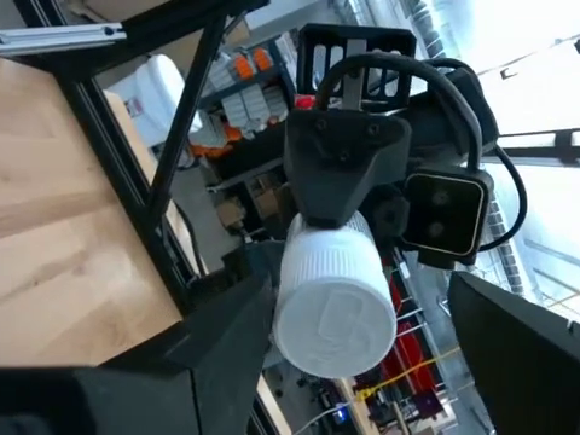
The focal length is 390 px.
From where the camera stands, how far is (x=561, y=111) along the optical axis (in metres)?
2.826

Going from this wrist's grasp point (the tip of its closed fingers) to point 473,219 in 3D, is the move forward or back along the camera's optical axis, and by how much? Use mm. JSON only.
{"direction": "forward", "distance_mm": 102}

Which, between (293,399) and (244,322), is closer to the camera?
(244,322)

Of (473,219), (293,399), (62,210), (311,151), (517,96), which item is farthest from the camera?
(293,399)

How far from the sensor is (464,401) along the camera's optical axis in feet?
14.430

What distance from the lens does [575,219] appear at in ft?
10.241

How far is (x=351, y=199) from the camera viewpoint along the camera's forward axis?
0.143 m

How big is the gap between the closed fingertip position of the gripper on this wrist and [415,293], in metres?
4.765

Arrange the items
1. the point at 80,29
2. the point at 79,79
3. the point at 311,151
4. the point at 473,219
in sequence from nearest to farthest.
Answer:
1. the point at 311,151
2. the point at 473,219
3. the point at 80,29
4. the point at 79,79

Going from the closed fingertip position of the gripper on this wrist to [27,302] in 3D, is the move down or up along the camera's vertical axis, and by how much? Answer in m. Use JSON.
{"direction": "down", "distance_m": 0.049}

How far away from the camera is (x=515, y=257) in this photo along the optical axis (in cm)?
391.0

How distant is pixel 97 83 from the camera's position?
564 mm

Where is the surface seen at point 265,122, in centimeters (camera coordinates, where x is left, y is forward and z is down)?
(16.2, 270.1, -64.8)

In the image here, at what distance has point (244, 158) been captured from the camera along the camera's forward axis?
390.3cm

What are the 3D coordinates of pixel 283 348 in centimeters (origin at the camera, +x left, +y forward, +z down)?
(0.2, 10.7, 3.6)

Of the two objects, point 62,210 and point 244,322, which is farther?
point 62,210

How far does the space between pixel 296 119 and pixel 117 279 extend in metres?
0.358

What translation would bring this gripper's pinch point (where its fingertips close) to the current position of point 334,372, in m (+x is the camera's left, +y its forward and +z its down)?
(0.007, -0.002, 0.024)

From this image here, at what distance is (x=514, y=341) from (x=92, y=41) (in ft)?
1.793

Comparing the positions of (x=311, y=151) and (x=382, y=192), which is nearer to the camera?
(x=311, y=151)

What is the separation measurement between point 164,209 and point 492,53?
3.678 metres

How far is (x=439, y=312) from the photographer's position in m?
4.569

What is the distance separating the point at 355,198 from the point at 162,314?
1.451 feet

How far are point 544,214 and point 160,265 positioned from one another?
12.812ft

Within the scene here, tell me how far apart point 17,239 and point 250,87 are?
7.287 feet

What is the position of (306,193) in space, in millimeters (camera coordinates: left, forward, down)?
(-6, 144, -9)

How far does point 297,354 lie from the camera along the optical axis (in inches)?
4.19
